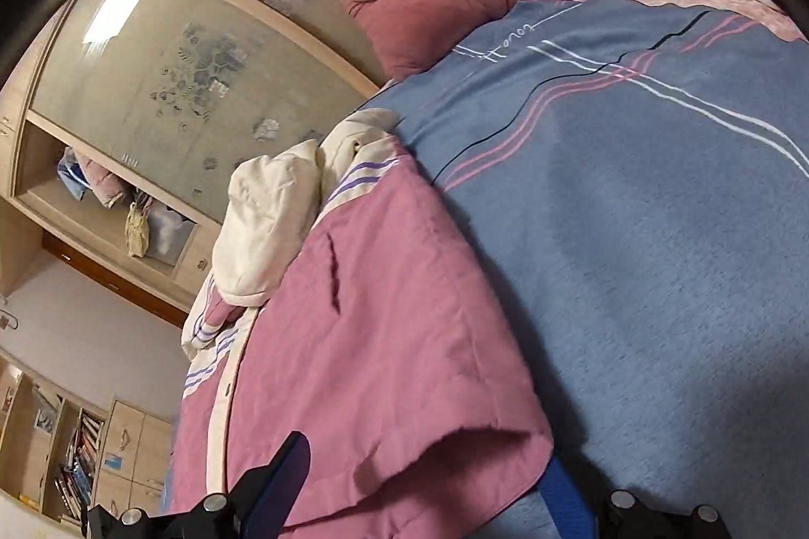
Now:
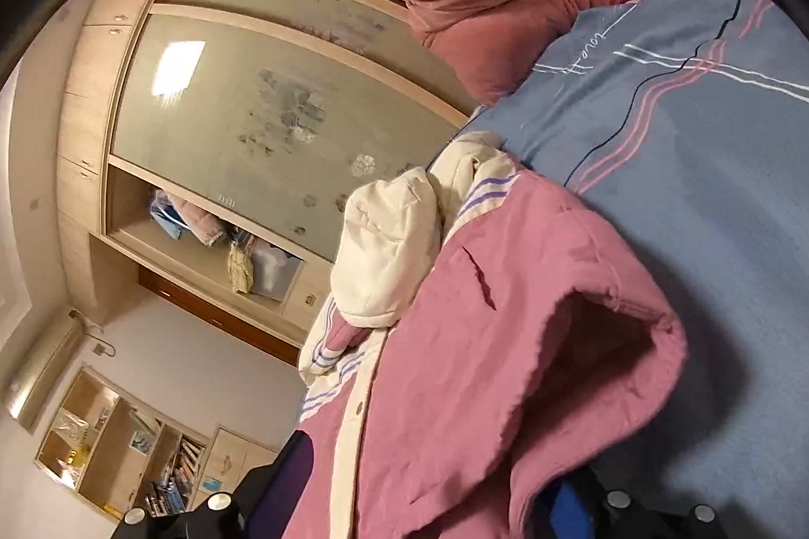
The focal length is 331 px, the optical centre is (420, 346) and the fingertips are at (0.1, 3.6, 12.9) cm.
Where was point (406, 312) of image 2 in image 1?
[274, 294]
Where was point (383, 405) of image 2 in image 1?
[246, 389]
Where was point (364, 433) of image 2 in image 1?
[230, 417]
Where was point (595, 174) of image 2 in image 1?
[465, 172]
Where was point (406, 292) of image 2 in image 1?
[275, 273]
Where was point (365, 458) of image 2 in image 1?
[230, 442]
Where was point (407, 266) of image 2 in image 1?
[276, 248]
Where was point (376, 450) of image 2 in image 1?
[238, 435]
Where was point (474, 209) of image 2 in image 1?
[344, 194]
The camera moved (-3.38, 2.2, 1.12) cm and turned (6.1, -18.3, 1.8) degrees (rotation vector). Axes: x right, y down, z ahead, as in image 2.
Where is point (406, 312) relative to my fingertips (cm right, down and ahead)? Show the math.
Match in image 1: (274, 294)
Lens distortion: too large to triangulate
Estimated depth ≈ 37.5 cm
Right of the camera = (x - centre x) · depth / focal length = (406 - 420) · 37.5 / 331 = -1.6 cm
Down from the camera = (y - centre y) · depth / focal length = (312 - 346) · 37.5 / 331 = -3.9 cm
From the fingertips = (right, down, depth) - fingertips = (-1.6, -3.9, 37.5) - (0.1, 3.6, 12.9) = (-1.7, -7.5, 24.6) cm
Is that point where the fingertips would close? no
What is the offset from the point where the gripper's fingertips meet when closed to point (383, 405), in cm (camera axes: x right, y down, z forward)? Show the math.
Match in image 1: (246, 389)
Lens distortion: too large to triangulate
Estimated depth ≈ 29.0 cm
Right of the camera = (x - centre x) · depth / focal length = (383 - 420) · 29.0 / 331 = -3.2 cm
Down from the camera = (y - centre y) · depth / focal length = (405 - 346) · 29.0 / 331 = 5.2 cm
From the fingertips = (right, down, depth) - fingertips = (-3.2, 5.2, 29.0) - (0.1, 3.6, 12.9) = (-3.3, 1.6, 16.1) cm
Is that point where the fingertips would close? no
